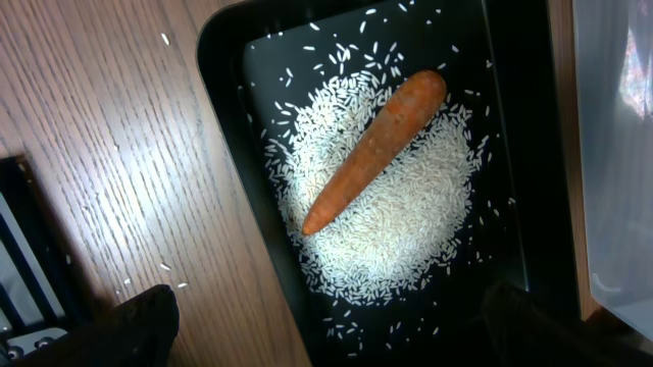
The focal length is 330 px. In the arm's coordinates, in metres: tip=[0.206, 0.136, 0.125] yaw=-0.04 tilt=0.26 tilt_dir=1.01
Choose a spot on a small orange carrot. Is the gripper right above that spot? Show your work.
Small orange carrot: pixel (372, 153)
Spot straight below the gripper: (301, 188)
Gap right in the picture ≈ 0.042 m
Gap up in the picture ≈ 0.028 m
Picture right, in the arm's axes = (cos(yaw), sin(yaw)) = (cos(-0.04), sin(-0.04)) = (0.999, -0.040)
Picture up, in the arm's axes = (-sin(yaw), cos(yaw)) = (0.040, 0.999)
Move = gap right × picture right + gap up × picture up = 0.042 × (0.999, -0.040) + 0.028 × (0.040, 0.999) = (0.043, 0.026) m
New position = tip + move = (0.206, 0.136) + (0.043, 0.026) = (0.249, 0.162) m
Distance to move = √(0.043² + 0.026²) = 0.050 m
Lined up (within 0.02 m)? 0.050 ≥ 0.02, so no
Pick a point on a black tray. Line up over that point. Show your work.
Black tray: pixel (515, 204)
Spot straight below the gripper: (301, 188)
Gap right in the picture ≈ 0.160 m
Gap up in the picture ≈ -0.015 m
Picture right, in the arm's axes = (cos(yaw), sin(yaw)) = (cos(-0.04), sin(-0.04)) = (0.999, -0.040)
Picture up, in the arm's axes = (-sin(yaw), cos(yaw)) = (0.040, 0.999)
Move = gap right × picture right + gap up × picture up = 0.160 × (0.999, -0.040) + (-0.015) × (0.040, 0.999) = (0.159, -0.021) m
New position = tip + move = (0.206, 0.136) + (0.159, -0.021) = (0.365, 0.115) m
Distance to move = √(0.159² + (-0.021)²) = 0.160 m
Lined up before the move (within 0.02 m)? 0.160 ≥ 0.02, so no
